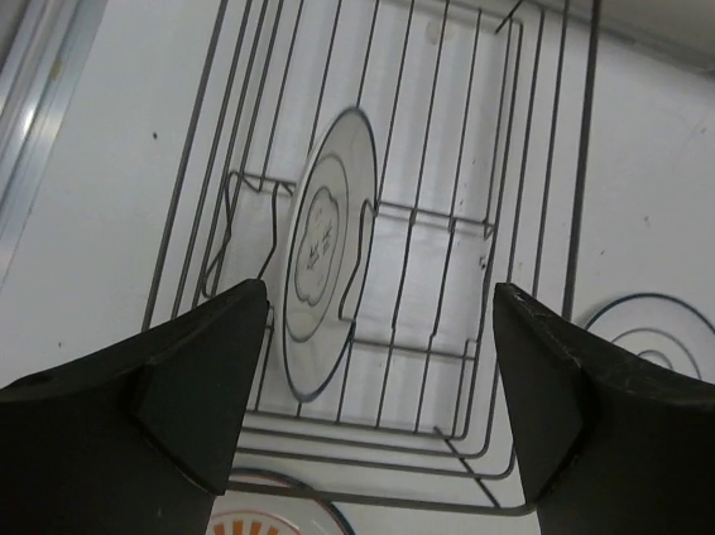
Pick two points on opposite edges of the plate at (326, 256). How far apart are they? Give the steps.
True size ≈ 18.7 cm
Edges: (302, 401), (351, 108)
Apparent size = √((351 − 302)² + (401 − 108)²) = 297 px
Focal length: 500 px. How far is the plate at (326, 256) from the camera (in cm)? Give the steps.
Depth = focal length × true size ÷ apparent size = 500 × 18.7 ÷ 297 = 31.5 cm
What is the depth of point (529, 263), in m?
0.44
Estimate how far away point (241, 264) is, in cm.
38.5
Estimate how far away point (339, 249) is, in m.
0.34
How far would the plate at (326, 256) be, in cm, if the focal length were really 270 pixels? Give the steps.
Depth = focal length × true size ÷ apparent size = 270 × 18.7 ÷ 297 = 17.0 cm
